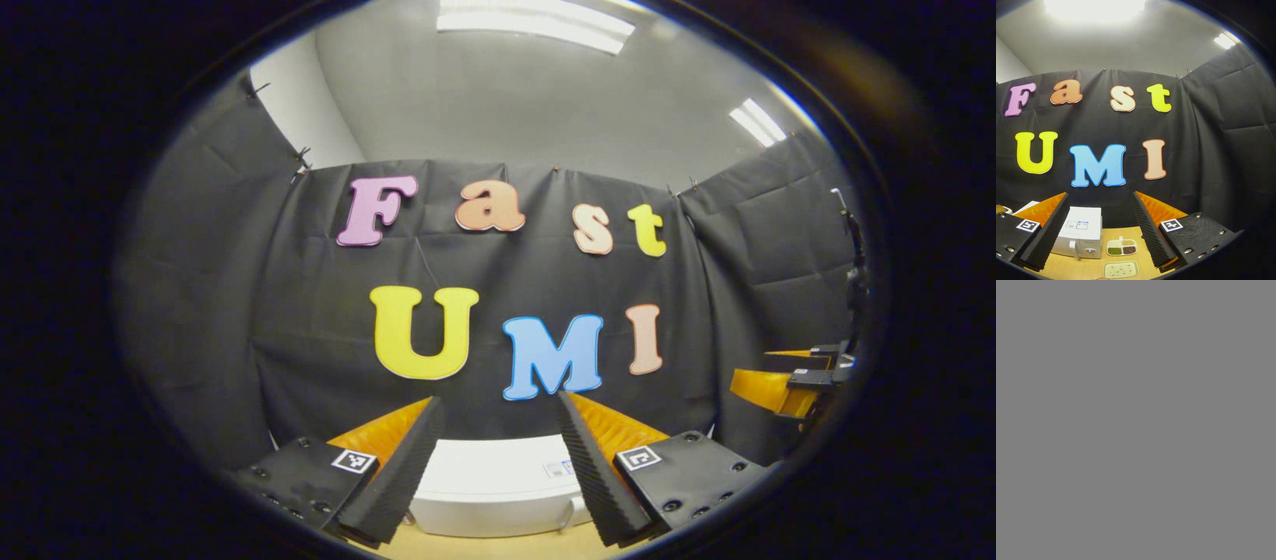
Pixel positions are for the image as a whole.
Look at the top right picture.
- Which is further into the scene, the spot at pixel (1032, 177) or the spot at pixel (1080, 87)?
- the spot at pixel (1080, 87)
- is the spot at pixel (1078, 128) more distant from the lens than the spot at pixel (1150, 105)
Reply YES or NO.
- NO
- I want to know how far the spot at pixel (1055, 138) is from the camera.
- around 24.7 in
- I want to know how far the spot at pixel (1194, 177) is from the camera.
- around 32.5 in
